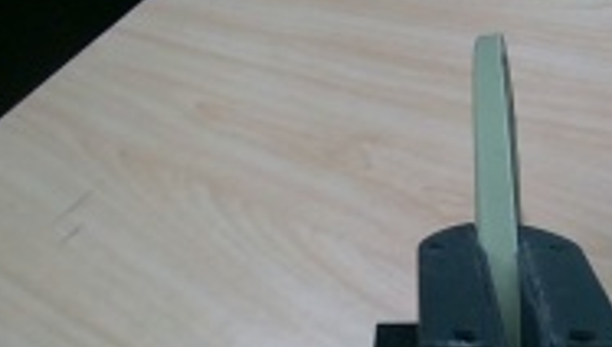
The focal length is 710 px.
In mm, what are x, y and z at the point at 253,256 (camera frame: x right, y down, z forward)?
(-26, 44, 383)

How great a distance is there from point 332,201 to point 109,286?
0.428 feet

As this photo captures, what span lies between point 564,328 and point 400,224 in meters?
0.285

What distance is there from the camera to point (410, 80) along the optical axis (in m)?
0.439

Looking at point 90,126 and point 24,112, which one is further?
point 24,112

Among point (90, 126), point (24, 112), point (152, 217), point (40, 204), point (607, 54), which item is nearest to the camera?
point (607, 54)

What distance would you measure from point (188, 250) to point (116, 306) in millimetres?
47

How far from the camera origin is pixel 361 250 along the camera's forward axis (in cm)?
35.7

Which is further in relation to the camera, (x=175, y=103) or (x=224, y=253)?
(x=175, y=103)

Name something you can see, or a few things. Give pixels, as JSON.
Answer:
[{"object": "thin plate", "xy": [492, 158]}]

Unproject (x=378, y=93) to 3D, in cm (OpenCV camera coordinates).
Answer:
(4.5, -4.9, 44.2)

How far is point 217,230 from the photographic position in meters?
0.406

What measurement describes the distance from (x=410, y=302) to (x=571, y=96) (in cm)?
15.0

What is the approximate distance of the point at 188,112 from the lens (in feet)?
1.640

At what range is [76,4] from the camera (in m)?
1.339

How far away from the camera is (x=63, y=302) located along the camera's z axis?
0.412 meters

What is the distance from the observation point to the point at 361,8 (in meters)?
0.514

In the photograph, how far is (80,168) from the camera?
500 millimetres
